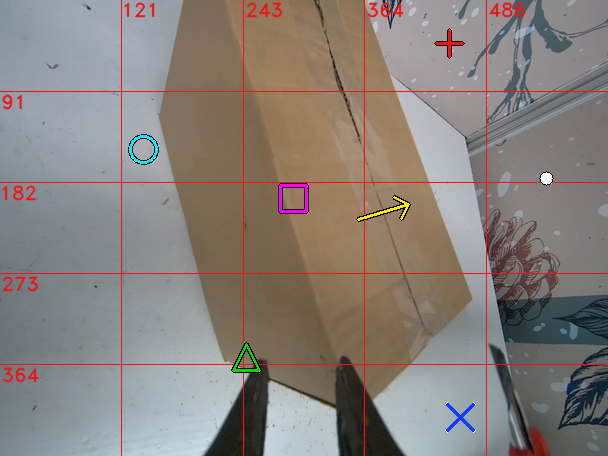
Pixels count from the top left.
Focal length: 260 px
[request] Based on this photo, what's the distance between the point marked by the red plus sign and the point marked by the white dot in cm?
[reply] approx. 37.5cm
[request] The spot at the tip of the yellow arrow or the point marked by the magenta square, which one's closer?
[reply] the point marked by the magenta square
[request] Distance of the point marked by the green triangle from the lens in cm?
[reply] approx. 18.6cm
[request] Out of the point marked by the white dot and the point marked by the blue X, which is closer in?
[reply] the point marked by the blue X
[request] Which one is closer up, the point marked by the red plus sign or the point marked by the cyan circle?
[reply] the point marked by the cyan circle
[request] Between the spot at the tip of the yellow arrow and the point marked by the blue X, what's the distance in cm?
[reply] approx. 40.8cm
